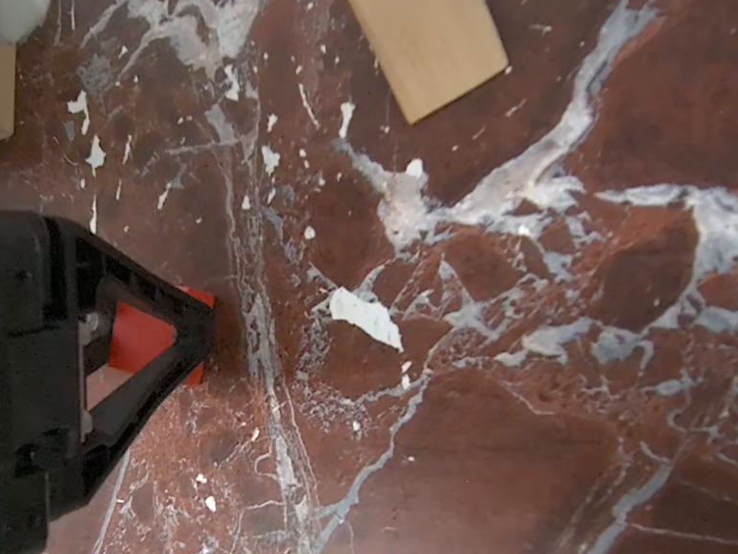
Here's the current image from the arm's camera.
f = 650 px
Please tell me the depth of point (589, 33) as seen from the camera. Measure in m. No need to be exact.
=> Roughly 0.19 m from the viewpoint.
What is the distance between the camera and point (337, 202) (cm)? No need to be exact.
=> 21 cm, roughly.
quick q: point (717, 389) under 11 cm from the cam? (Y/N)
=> N
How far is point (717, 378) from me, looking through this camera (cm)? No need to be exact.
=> The depth is 16 cm.
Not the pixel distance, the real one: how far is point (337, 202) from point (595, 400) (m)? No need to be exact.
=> About 0.09 m, straight-line.
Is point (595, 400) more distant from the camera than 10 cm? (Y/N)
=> Y
